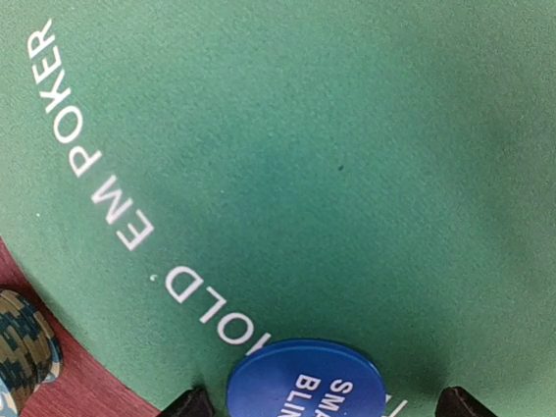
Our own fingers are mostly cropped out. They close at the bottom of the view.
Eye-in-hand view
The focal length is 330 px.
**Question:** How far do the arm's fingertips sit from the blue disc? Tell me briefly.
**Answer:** approx 1 centimeter

